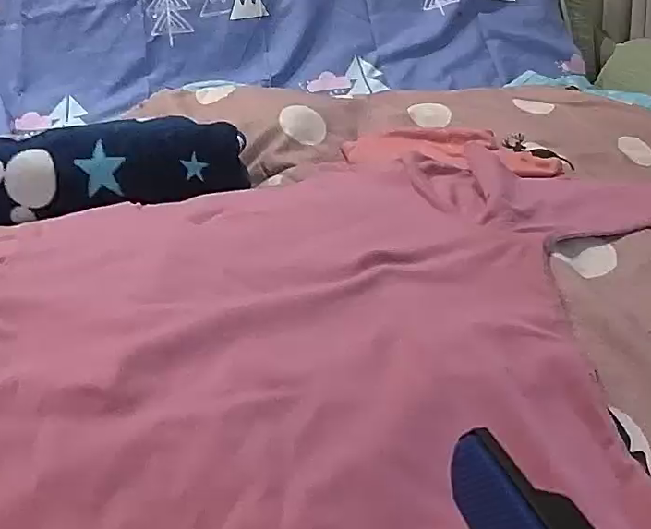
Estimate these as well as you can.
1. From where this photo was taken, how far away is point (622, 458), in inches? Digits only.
10
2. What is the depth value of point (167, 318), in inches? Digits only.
13
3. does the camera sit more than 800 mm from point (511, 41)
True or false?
True
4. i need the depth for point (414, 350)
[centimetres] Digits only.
31
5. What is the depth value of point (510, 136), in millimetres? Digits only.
774
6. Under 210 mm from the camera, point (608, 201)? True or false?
False
